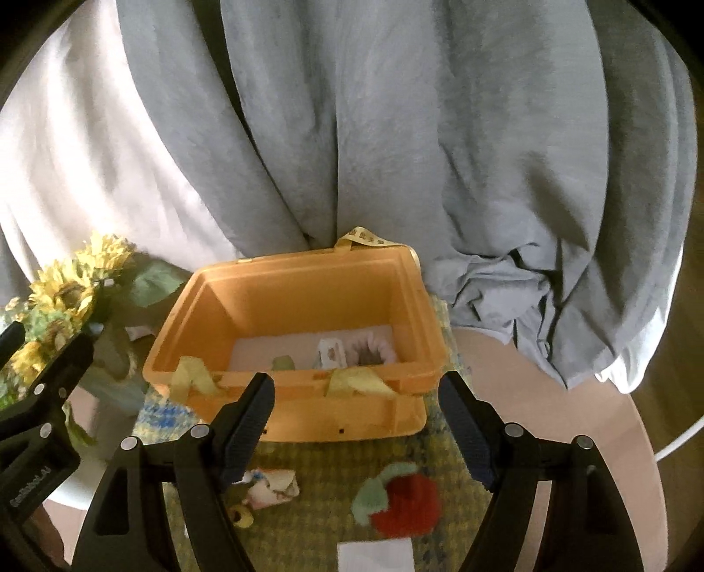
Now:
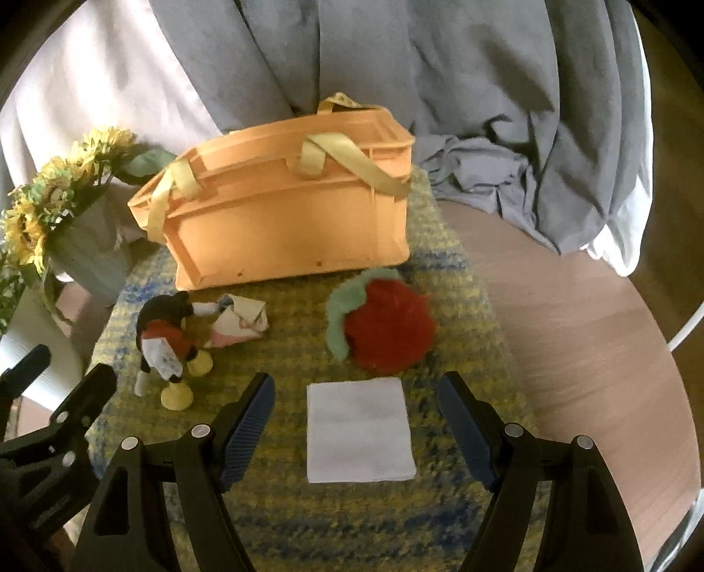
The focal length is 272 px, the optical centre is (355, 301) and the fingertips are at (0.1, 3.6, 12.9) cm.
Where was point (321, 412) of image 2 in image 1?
[349, 563]
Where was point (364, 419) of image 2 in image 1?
[382, 568]
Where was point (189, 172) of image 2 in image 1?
[206, 375]
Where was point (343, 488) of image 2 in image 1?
out of view
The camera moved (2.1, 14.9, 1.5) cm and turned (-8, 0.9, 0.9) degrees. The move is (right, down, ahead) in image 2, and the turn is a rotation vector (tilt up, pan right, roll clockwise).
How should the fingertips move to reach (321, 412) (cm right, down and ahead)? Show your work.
Match in image 1: (349, 563)
Lens distortion: too large to triangulate
Depth ~ 19.3 cm
Right of the camera ~ -2.6 cm
Down from the camera ~ 8.4 cm
From the fingertips = (right, down, depth) - fingertips = (-2.6, 8.4, 19.3) - (0.1, 3.6, 12.9) = (-2.7, 4.8, 6.4) cm
Is that point where the fingertips would close? no
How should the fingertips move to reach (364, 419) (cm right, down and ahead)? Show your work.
Match in image 1: (382, 568)
Lens distortion: too large to triangulate
Depth ~ 18.9 cm
Right of the camera ~ 0.7 cm
Down from the camera ~ 8.8 cm
From the fingertips = (right, down, depth) - fingertips = (0.7, 8.8, 18.9) - (0.1, 3.6, 12.9) = (0.6, 5.2, 6.0) cm
Is that point where the fingertips would close? no
